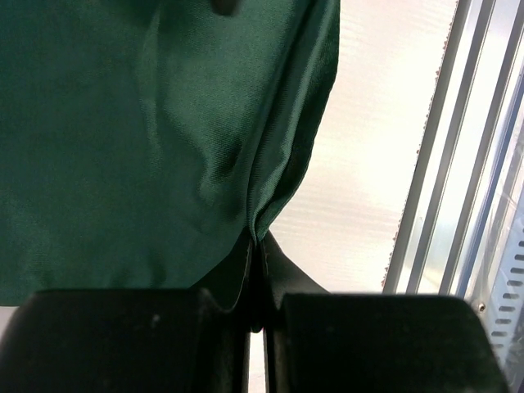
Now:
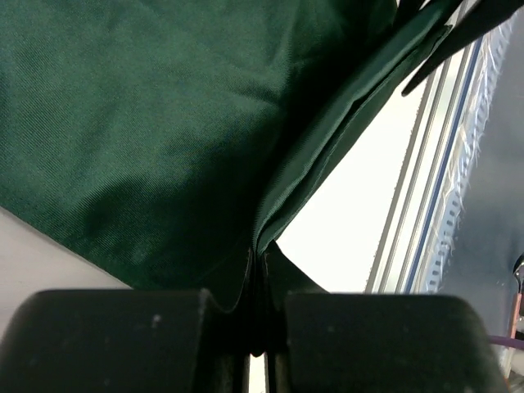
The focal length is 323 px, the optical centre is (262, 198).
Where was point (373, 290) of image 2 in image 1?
[400, 280]
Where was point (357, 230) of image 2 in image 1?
[356, 209]
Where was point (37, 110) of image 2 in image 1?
out of view
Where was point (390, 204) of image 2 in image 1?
[411, 173]
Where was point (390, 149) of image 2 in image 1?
[398, 103]
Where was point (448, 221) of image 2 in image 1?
out of view
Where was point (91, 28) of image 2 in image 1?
out of view
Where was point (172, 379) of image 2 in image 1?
on the gripper
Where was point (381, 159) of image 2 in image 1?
[383, 118]
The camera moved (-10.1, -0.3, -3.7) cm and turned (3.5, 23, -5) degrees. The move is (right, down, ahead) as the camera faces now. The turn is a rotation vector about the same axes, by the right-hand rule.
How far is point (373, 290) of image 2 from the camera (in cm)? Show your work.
Match in image 1: (400, 280)
Lens distortion: small
Without the rotation = (400, 280) rotated by (-3.5, -23, 5) degrees = (256, 300)
Shift in x = 256 - 373 = -117 px
Pixels from centre = 256 - 262 = -6 px
Depth = (focal length * move right - pixels from centre * move ahead) / shift = (323 * (-10.1) - (-6) * (-3.7)) / (-117) = (-3262.3 - 22.2) / (-117) = -3284.5 / (-117) = 28.1 cm
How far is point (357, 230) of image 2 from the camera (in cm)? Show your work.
Match in image 1: (356, 209)
Lens distortion: small
Without the rotation = (356, 209) rotated by (-3.5, -23, 5) degrees = (222, 231)
Shift in x = 222 - 357 = -135 px
Pixels from centre = 222 - 262 = -40 px
Depth = (focal length * move right - pixels from centre * move ahead) / shift = (323 * (-10.1) - (-40) * (-3.7)) / (-135) = (-3262.3 - 148) / (-135) = -3410.3 / (-135) = 25.3 cm
